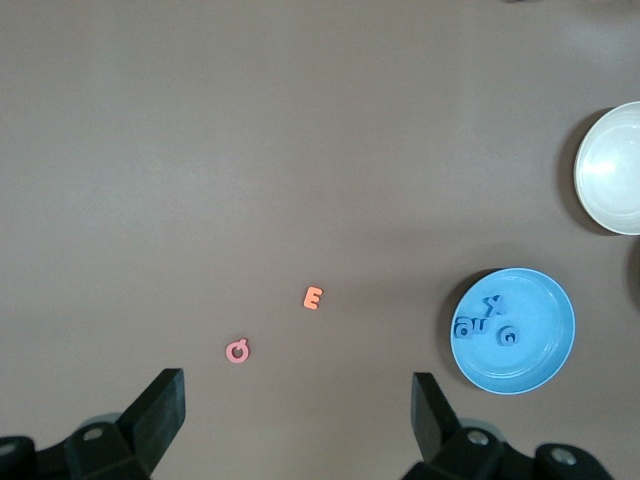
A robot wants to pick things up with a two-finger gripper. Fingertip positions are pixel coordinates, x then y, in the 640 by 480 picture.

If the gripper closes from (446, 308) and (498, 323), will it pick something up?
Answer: Yes

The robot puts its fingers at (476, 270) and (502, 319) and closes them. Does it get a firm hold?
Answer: Yes

